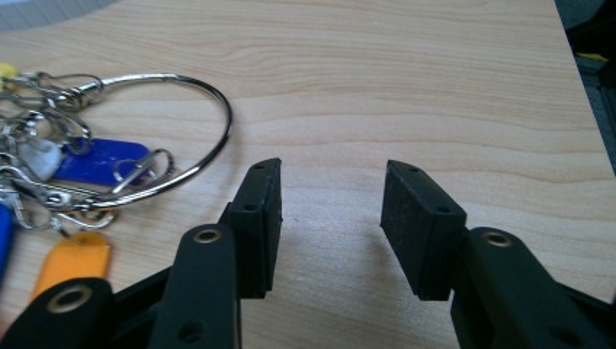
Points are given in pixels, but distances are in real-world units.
Going straight from the spot at (135, 151) to the spot at (70, 156) covers 2.7 centimeters.
The spot at (135, 151) sits 13.2 centimeters from the camera.
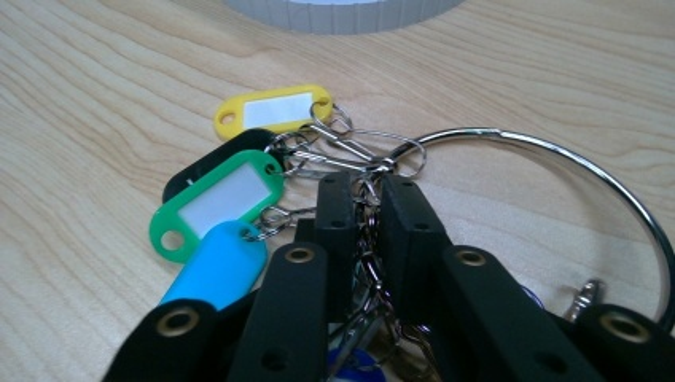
Going straight from the spot at (222, 134) to the spot at (75, 62) covers 8.8 centimeters.
The spot at (88, 341) sits 10.5 centimeters from the camera.
